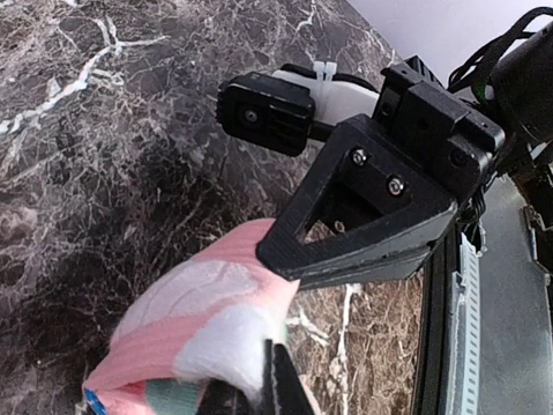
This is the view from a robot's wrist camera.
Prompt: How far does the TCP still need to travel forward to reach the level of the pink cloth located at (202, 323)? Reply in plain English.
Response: The approach depth from the fingertips to the pink cloth located at (202, 323) is about 0.010 metres.

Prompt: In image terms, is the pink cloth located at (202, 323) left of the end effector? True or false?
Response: true

